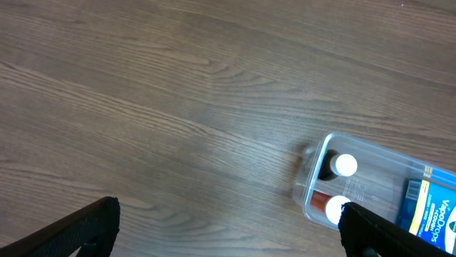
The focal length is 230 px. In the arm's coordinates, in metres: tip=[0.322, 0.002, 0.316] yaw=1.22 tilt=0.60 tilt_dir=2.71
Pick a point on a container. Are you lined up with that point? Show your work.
Container: pixel (374, 188)
Where the gripper would land if it went straight down: (218, 173)
Gap right in the picture ≈ 0.288 m
Gap up in the picture ≈ -0.025 m
Picture right, in the arm's axes = (cos(yaw), sin(yaw)) = (cos(1.22), sin(1.22)) = (0.344, 0.939)
Picture up, in the arm's axes = (-sin(yaw), cos(yaw)) = (-0.939, 0.344)
Move = gap right * picture right + gap up * picture up = 0.288 * (0.344, 0.939) + (-0.025) * (-0.939, 0.344) = (0.123, 0.262) m
Target = tip + move = (0.322, 0.002) + (0.123, 0.262) = (0.445, 0.264) m
Distance to move = sqrt(0.123^2 + 0.262^2) = 0.289 m
Lined up (within 0.02 m)? 0.289 >= 0.02, so no
